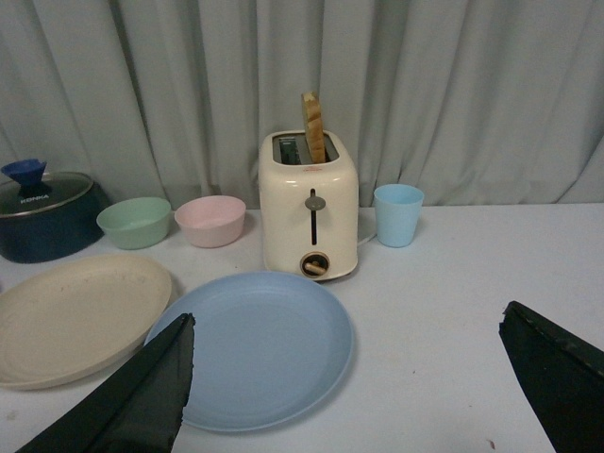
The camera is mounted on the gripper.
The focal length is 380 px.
Q1. What's the 3D distance the blue plate near (256, 348) to the beige plate near (76, 316)?
(a) 24.2 cm
(b) 72.2 cm
(c) 41.9 cm
(d) 124.7 cm
A1. (a) 24.2 cm

Q2. How far off is the beige plate near (76, 316) from whoever took this picture?
(a) 47.5 cm
(b) 78.6 cm
(c) 129.9 cm
A2. (a) 47.5 cm

Q3. how far away is pixel (85, 139) from the camera in this shot
(a) 62.5 cm
(b) 43.5 cm
A3. (a) 62.5 cm

Q4. Given the blue plate near (256, 348) and pixel (336, 420), return the one closer to the camera.
(a) pixel (336, 420)
(b) the blue plate near (256, 348)
A4. (a) pixel (336, 420)

